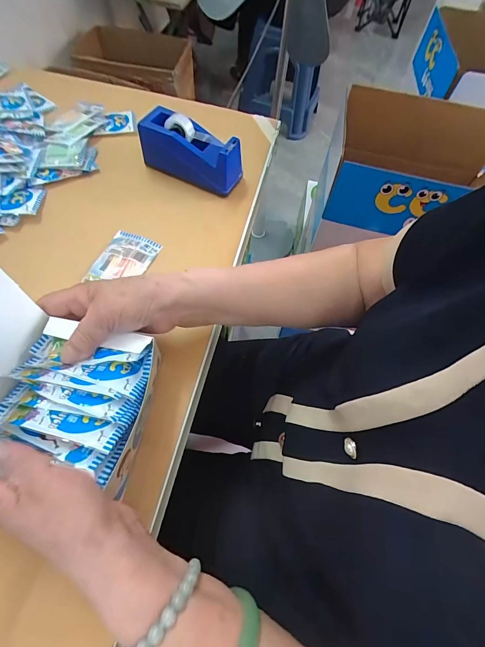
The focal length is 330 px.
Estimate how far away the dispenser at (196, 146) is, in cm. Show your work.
Edge pixels: (137, 128), (242, 173)
Physical size ≈ 17.3 cm
Size in the image = √((242 - 137)² + (173 - 128)²) = 114 px
Distance = focal length × physical size / size in the image = 330 × 17.3 / 114 = 50.1 cm
